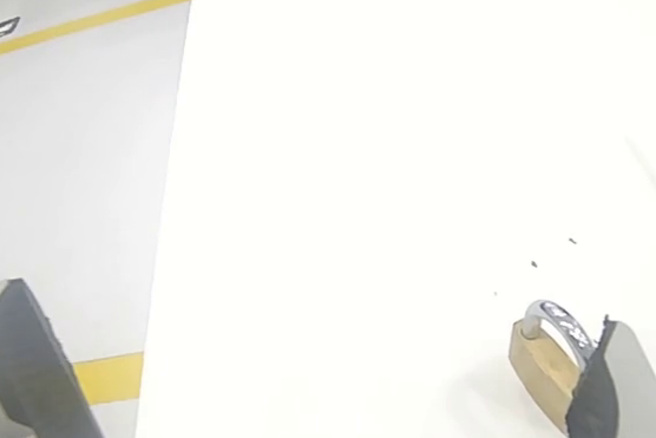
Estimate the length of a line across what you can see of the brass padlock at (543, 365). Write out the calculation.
True size ≈ 4.1 cm
Edges: (532, 398), (563, 307)
Size in pixels = √((563 − 532)² + (398 − 307)²) = 96 px
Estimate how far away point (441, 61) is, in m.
0.37
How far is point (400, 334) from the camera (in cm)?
27.2
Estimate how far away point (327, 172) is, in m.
0.34
